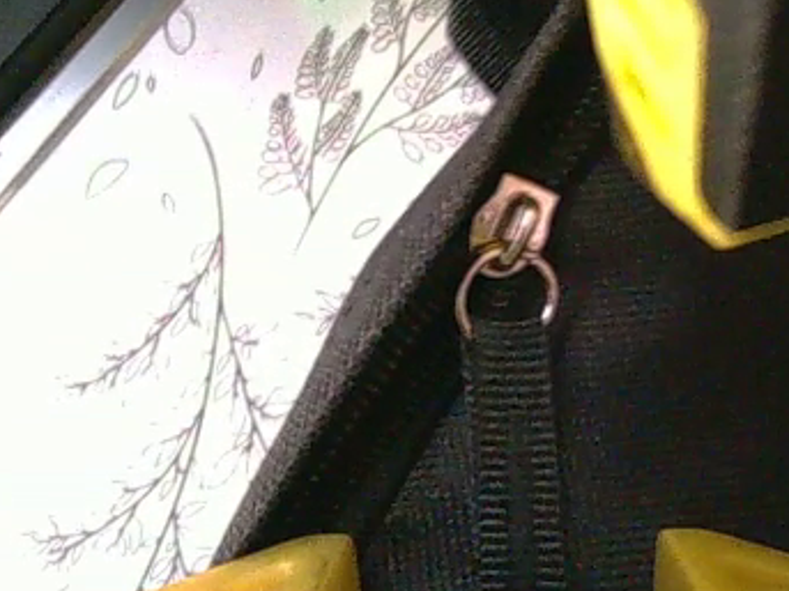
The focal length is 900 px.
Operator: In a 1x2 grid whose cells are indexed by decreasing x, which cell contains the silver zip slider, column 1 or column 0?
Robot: column 0
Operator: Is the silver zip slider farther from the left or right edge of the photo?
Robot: left
